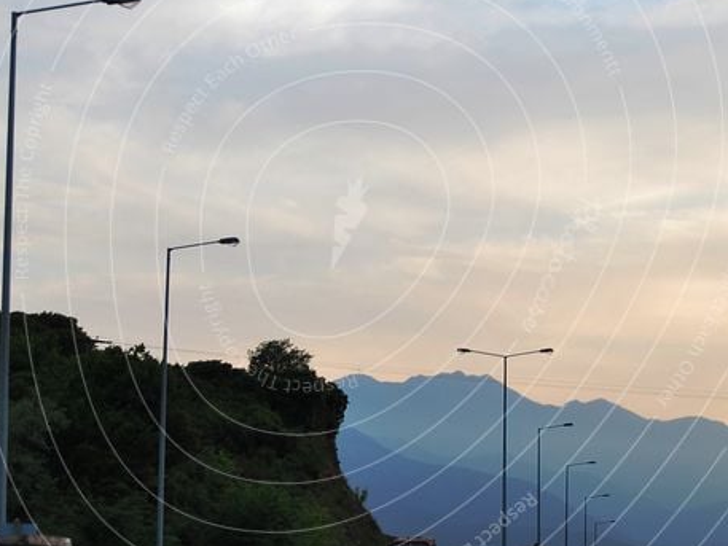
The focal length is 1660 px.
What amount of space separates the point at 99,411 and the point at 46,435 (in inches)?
91.9

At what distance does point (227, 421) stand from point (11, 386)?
960cm

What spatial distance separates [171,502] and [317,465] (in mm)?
11497

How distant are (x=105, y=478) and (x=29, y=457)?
3.52m

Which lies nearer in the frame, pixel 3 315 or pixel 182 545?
pixel 3 315

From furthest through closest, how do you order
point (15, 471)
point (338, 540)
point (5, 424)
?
point (338, 540) → point (15, 471) → point (5, 424)

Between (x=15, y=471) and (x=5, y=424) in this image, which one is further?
(x=15, y=471)

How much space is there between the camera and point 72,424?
5255 centimetres

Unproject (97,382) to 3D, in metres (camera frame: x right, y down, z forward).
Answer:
(-8.72, 3.60, 54.21)

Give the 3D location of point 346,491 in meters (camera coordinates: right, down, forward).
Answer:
(-0.69, 8.62, 65.46)

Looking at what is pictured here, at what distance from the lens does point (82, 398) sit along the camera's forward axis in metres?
52.6

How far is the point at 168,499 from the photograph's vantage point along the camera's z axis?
167 feet

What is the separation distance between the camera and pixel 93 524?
47.9 meters

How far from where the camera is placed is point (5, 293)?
29579mm

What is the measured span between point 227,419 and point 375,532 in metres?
17.7

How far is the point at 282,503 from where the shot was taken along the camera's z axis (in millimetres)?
50658

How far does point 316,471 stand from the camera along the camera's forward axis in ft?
200

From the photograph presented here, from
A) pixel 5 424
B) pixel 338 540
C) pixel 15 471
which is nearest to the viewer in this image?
pixel 5 424

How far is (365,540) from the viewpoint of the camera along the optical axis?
232 ft

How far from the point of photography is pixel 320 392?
65.6 metres

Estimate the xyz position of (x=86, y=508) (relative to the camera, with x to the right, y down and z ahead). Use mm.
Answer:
(-8168, 6946, 48756)

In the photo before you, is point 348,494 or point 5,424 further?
point 348,494

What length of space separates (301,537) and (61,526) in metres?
7.96
